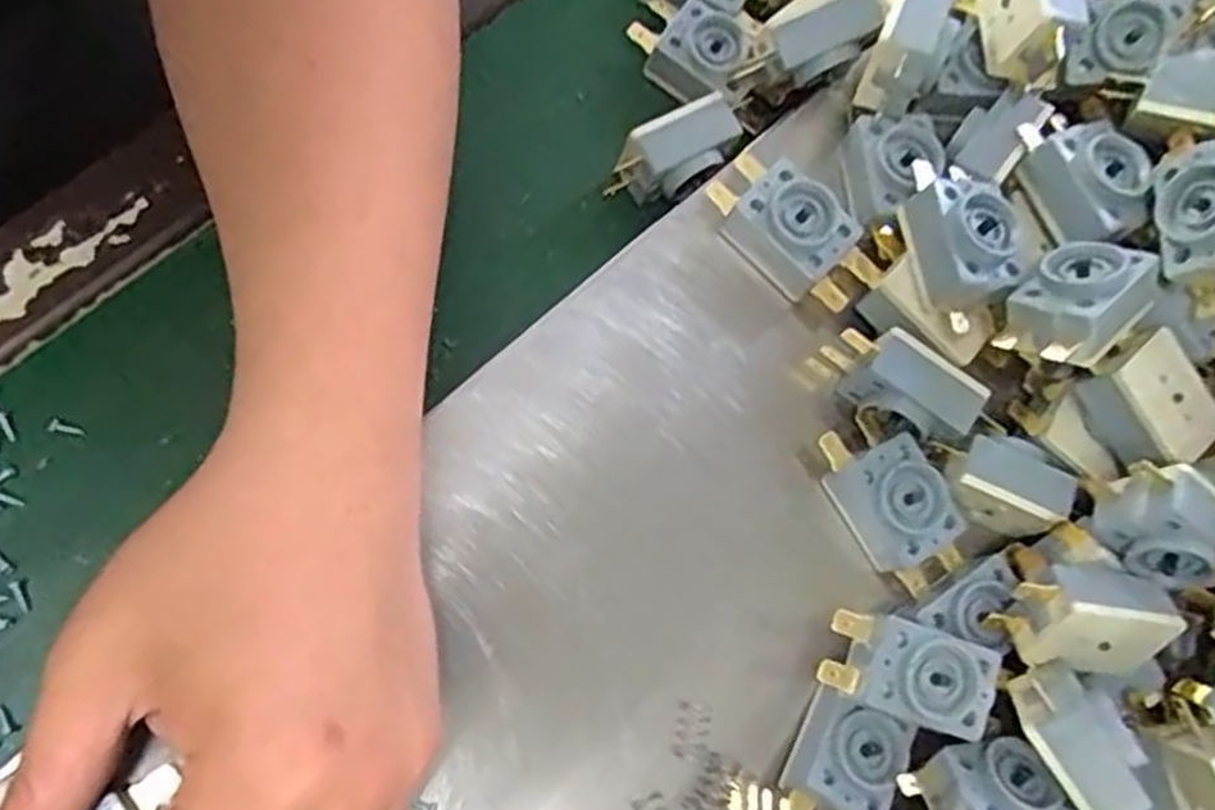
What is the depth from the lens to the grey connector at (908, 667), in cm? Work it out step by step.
Opposite edges: (831, 627), (996, 685)
Real span across the line of sight ≈ 4.9 cm
Span in pixels = √((996 - 831)² + (685 - 627)²) = 175 px
Focal length ≈ 920 px
Depth = focal length · real span / span in pixels = 920 · 4.9 / 175 = 25.8 cm
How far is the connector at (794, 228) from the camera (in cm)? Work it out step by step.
Opposite edges: (735, 159), (839, 264)
Real span across the line of sight ≈ 4.8 cm
Span in pixels = √((839 - 735)² + (264 - 159)²) = 148 px
Depth = focal length · real span / span in pixels = 920 · 4.8 / 148 = 29.8 cm
